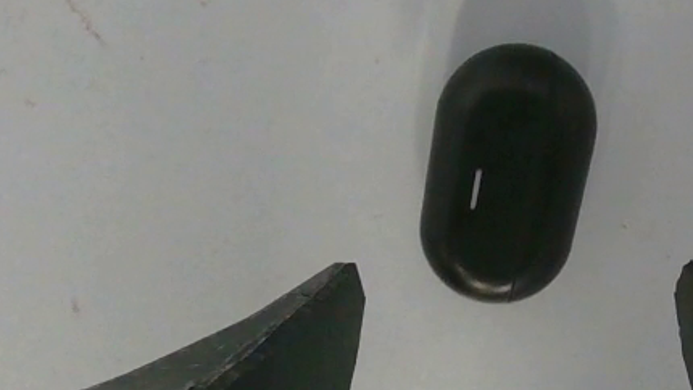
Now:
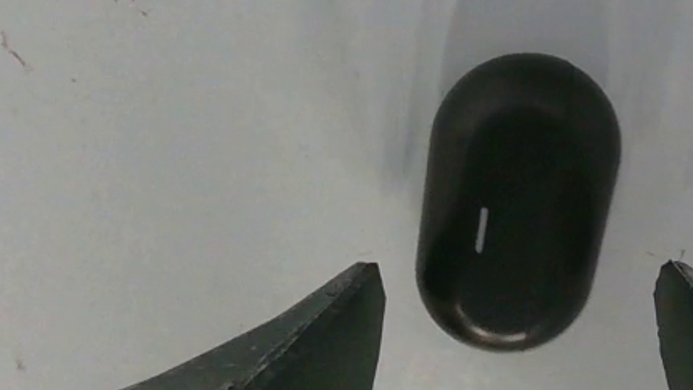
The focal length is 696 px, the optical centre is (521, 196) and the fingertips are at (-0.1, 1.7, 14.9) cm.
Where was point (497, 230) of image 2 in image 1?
[489, 190]
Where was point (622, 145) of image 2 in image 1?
[598, 124]
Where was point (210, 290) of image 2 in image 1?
[244, 244]
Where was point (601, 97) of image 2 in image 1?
[581, 83]
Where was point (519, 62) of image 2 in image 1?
[512, 51]
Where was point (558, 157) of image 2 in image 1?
[542, 132]
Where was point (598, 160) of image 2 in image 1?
[577, 136]
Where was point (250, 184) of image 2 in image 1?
[283, 150]
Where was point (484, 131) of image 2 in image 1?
[480, 108]
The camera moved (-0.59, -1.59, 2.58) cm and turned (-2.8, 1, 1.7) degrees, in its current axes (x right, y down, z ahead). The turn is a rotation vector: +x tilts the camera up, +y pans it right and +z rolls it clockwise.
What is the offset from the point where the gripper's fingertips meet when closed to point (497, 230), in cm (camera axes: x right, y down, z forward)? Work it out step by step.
Same point in image 1: (489, 190)
Lens distortion: small
Corrected for the turn = (489, 190) rotated by (2.8, -1, -1.7) degrees = (476, 157)
Shift in y = 157 - 230 = -73 px
Pixels from centre = 157 - 196 = -39 px
Depth = (focal length * move down - pixels from centre * move ahead) / shift = (696 * (-1.59) - (-39) * 2.58) / (-73) = (-1106.64 - (-100.62)) / (-73) = -1006.02 / (-73) = 13.8 cm
Right of the camera = (x - centre x) * depth / focal length = (497 - 521) * 13.8 / 696 = -0.5 cm
Down from the camera = (y - centre y) * depth / focal length = (230 - 196) * 13.8 / 696 = 0.7 cm
From the fingertips = (right, down, depth) - fingertips = (-0.5, 0.7, 13.8) - (-0.1, 1.7, 14.9) = (-0.4, -1.0, -1.1) cm
Between the fingers? maybe
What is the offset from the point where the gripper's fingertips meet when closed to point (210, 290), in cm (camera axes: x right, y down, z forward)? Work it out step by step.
Same point in image 1: (244, 244)
Lens distortion: small
Corrected for the turn = (244, 244) rotated by (2.8, -1, -1.7) degrees = (232, 219)
Shift in y = 219 - 290 = -71 px
Pixels from centre = 219 - 196 = 23 px
Depth = (focal length * move down - pixels from centre * move ahead) / shift = (696 * (-1.59) - 23 * 2.58) / (-71) = (-1106.64 - 59.34) / (-71) = -1165.98 / (-71) = 16.4 cm
Right of the camera = (x - centre x) * depth / focal length = (210 - 521) * 16.4 / 696 = -7.3 cm
Down from the camera = (y - centre y) * depth / focal length = (290 - 196) * 16.4 / 696 = 2.2 cm
From the fingertips = (right, down, depth) - fingertips = (-7.3, 2.2, 16.4) - (-0.1, 1.7, 14.9) = (-7.2, 0.5, 1.5) cm
Between the fingers? no
